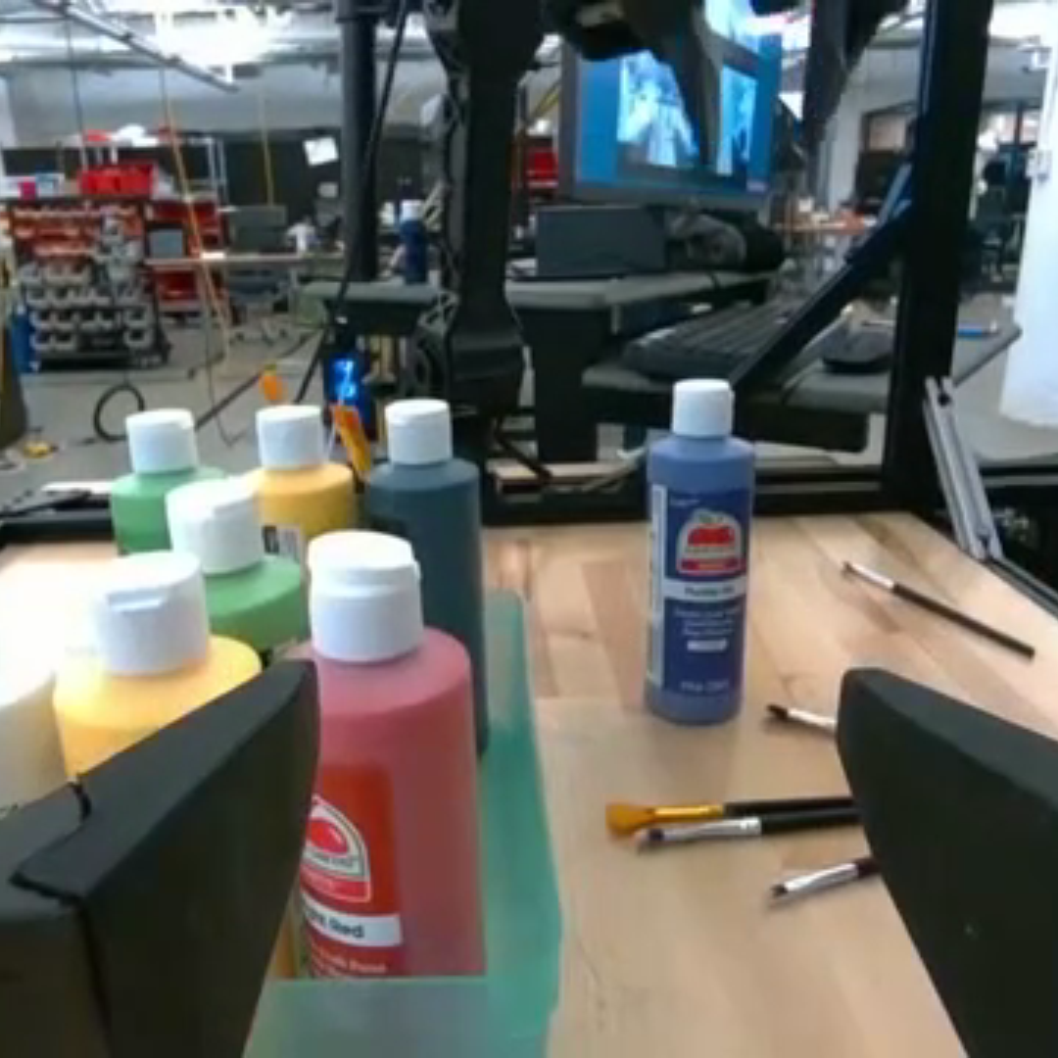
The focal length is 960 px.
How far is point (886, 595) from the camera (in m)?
0.603
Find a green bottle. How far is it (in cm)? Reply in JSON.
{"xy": [166, 456], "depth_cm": 42.7}
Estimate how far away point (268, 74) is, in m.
4.410
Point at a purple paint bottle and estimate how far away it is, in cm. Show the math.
Pixel: (700, 465)
Endpoints: (650, 551), (747, 551)
Apparent span = 747 - 650 = 97 px
Real span ≈ 4.5 cm
Distance = focal length * real span / apparent span = 960 * 4.5 / 97 = 44.5 cm
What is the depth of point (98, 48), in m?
4.278
